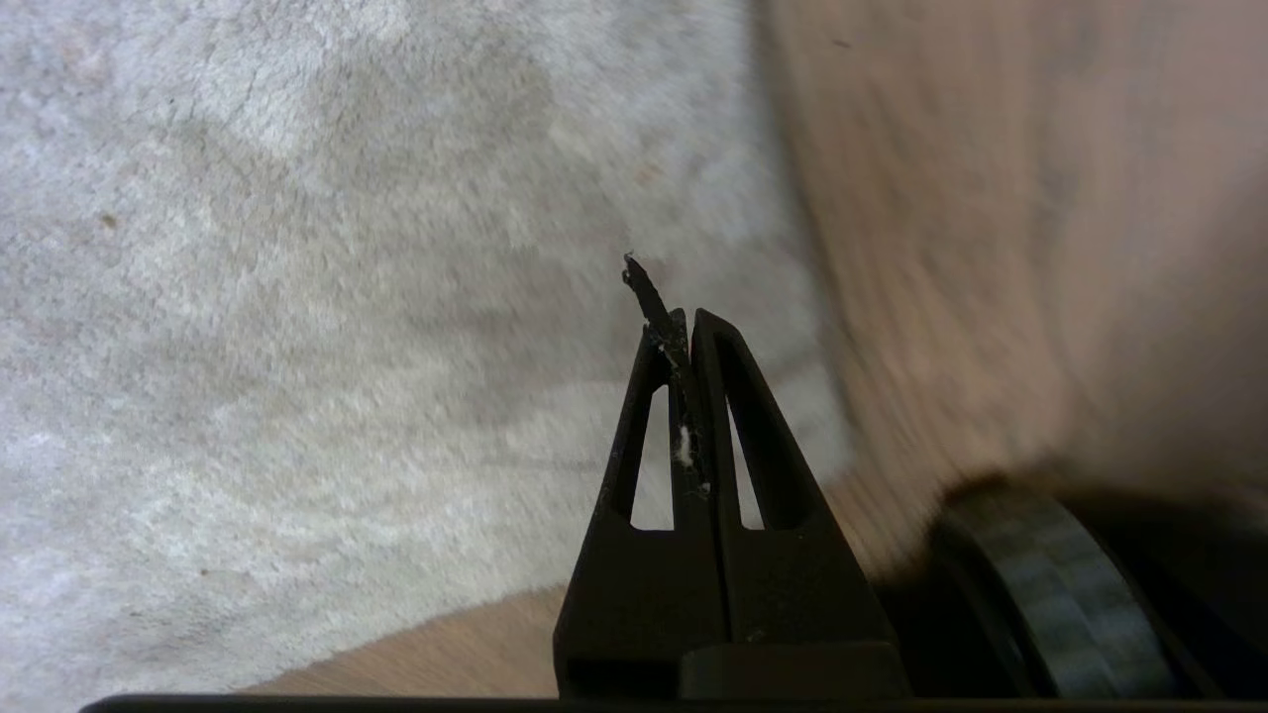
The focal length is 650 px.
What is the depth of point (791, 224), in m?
0.255
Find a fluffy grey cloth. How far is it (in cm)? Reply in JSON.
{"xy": [337, 189], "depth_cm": 21.5}
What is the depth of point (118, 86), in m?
0.187
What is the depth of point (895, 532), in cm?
43.1
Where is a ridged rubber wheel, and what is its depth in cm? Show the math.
Pixel: (1090, 637)
Opposite edges: (1014, 634), (1112, 560)
Size in the image = √((1112 - 1014)² + (634 - 560)²) = 123 px
Real size ≈ 5.9 cm
Depth = focal length · real size / size in the image = 650 · 5.9 / 123 = 31.2 cm
